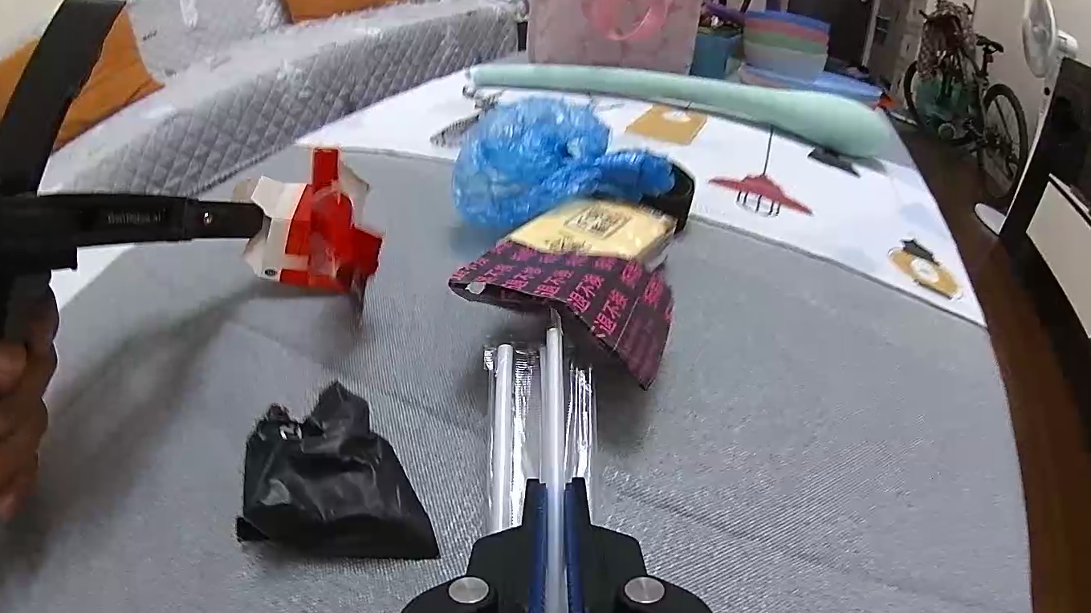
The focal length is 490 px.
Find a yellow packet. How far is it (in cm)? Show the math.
Pixel: (595, 228)
Opposite edges: (532, 220), (670, 241)
Size in the image = sqrt((670 - 532)^2 + (241 - 220)^2) = 140 px
True size ≈ 6.7 cm
Depth = focal length * true size / size in the image = 490 * 6.7 / 140 = 23.4 cm
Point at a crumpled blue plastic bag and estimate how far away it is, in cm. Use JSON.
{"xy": [539, 160], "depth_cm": 23.5}
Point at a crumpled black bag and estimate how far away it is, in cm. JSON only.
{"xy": [330, 485], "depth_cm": 13.3}
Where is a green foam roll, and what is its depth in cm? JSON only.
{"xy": [683, 95], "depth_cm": 44.7}
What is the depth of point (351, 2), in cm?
130.2
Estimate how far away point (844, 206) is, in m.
0.325
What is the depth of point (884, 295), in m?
0.246
